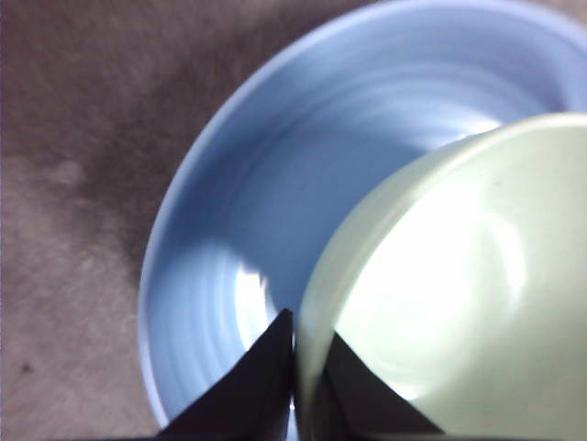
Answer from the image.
I'd like to know the distance between pixel <53, 310> and the plate located at <276, 184>. (Unit: cm)
8.5cm
Is pixel <382, 289> nearer the camera than pixel <152, 122> is? Return a boolean.
false
Depth estimate for the plate located at <276, 184>, please. (Unit: cm)
13.7cm
Say the depth of pixel <537, 249>. (Unit: cm)
15.5cm
how far away is pixel <556, 259> from pixel <382, 289>
(Unit: cm)
6.5cm
What's the distance from my viewpoint to pixel <556, 259> (cm)?
15.4cm
Need depth of pixel <53, 310> from the camera. (Unit: cm)
13.9cm
